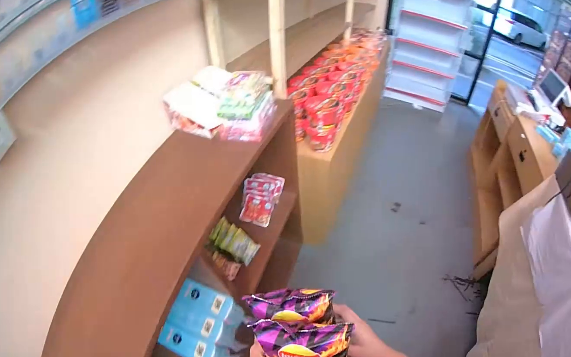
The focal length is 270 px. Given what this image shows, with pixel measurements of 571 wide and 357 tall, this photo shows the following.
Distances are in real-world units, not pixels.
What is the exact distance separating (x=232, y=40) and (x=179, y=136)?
53.4 centimetres

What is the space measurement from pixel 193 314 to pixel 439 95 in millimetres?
2869

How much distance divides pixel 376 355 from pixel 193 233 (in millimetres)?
440

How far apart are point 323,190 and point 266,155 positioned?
0.321m

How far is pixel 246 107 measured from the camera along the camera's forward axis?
27.84 inches

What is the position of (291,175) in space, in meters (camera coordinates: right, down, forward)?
(0.026, -0.011, 1.181)

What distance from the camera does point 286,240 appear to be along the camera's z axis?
135.9cm

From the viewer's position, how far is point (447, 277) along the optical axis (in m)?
1.275

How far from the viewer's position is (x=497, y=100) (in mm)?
1357

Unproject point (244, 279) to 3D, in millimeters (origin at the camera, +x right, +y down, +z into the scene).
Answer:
(-169, 383, 970)

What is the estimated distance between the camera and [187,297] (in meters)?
0.808

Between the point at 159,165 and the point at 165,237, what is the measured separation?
0.264 metres

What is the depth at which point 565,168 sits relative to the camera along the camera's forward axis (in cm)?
57.6

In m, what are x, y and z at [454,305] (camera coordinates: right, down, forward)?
(0.965, 0.737, 1.177)

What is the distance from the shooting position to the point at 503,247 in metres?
0.916

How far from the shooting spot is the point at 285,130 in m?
0.982

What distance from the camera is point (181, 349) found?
675mm
